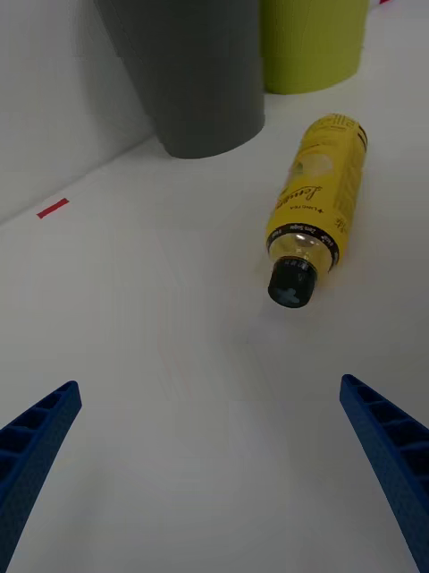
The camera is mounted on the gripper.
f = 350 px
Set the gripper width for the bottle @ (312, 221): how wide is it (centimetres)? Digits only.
5.8
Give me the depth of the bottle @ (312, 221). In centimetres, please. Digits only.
24.6
